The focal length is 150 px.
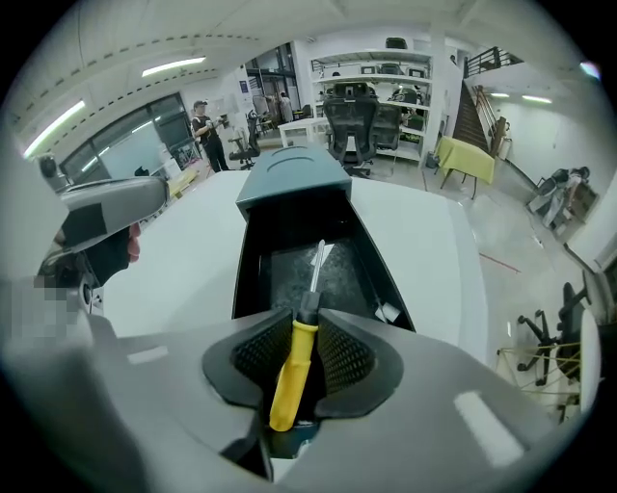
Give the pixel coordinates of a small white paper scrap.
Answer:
(388, 311)

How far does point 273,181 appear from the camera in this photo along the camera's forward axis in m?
0.19

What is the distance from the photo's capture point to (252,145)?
7.555 ft

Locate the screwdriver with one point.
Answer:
(292, 371)

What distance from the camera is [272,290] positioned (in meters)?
0.16

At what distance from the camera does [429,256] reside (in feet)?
0.52

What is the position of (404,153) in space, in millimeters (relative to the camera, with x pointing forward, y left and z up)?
(2066, -1710, 1543)

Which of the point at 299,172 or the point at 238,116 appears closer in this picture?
the point at 299,172

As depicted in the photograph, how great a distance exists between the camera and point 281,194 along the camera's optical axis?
0.549 feet

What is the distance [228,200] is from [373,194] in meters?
0.33

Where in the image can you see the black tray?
(252, 260)

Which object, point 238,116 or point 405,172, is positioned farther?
point 238,116

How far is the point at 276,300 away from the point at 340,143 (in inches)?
66.40

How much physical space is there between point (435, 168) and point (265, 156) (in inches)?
122.65

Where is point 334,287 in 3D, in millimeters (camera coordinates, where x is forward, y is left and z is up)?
(158, -30, -53)

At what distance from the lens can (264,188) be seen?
0.18 m

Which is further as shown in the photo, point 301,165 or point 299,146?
point 299,146

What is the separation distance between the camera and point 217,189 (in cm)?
39.3

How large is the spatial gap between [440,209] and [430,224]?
5.9 cm

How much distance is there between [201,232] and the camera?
0.856 ft
